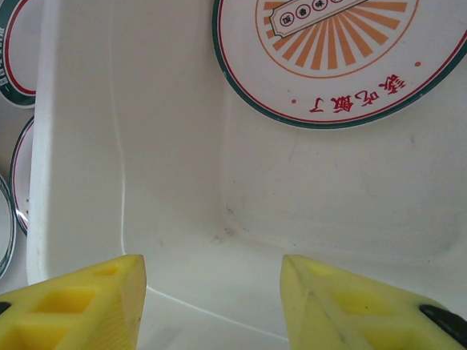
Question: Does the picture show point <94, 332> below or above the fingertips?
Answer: below

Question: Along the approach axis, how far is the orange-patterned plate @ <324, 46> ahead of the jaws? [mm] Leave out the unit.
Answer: 171

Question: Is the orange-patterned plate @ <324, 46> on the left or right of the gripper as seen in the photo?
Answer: right

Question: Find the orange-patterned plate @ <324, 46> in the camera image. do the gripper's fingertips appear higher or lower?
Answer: lower

